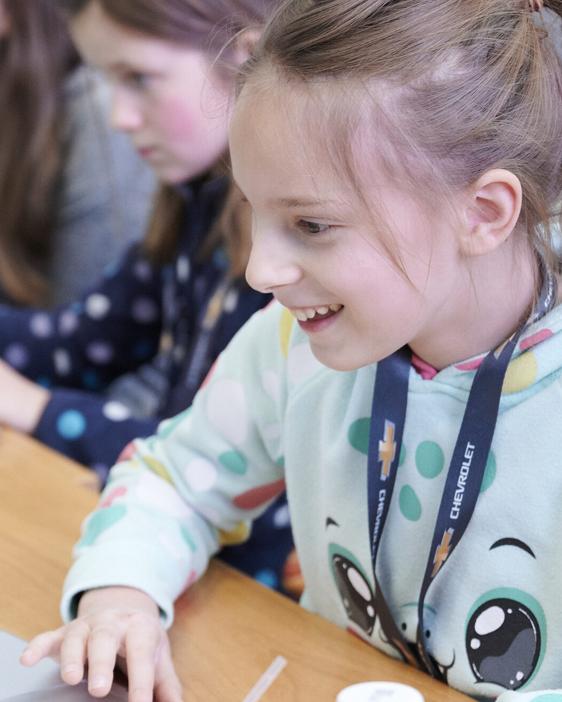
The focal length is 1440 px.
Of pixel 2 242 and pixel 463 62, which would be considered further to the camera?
pixel 2 242

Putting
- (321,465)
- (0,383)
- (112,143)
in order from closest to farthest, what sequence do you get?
(321,465), (0,383), (112,143)

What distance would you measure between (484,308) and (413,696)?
1.43 feet

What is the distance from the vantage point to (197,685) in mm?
1000

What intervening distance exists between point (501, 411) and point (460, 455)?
5cm

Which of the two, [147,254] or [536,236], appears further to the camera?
[147,254]

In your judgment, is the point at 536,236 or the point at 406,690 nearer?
the point at 406,690

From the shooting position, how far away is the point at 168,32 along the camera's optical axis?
5.09ft

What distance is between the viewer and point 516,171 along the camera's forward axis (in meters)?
0.98

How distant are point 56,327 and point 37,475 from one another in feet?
1.63

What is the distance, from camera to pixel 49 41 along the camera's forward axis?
202 cm

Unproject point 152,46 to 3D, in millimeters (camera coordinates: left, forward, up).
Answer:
(139, 1562, 329)

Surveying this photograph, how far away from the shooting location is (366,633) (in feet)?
3.65

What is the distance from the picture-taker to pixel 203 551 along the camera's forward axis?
1.18 m

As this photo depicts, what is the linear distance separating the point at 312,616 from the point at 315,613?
0.19ft

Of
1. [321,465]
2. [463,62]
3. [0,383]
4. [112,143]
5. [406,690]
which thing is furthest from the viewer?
[112,143]

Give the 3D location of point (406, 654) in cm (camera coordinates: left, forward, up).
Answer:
(-9, 106, -22)

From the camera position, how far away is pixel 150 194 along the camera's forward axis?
2.03 m

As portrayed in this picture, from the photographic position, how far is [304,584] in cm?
124

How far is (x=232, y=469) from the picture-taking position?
1.21 m

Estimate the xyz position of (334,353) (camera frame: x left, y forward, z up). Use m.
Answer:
(-0.04, 0.99, 0.00)

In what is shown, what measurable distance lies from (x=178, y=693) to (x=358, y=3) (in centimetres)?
47

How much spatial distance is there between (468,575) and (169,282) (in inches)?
32.0
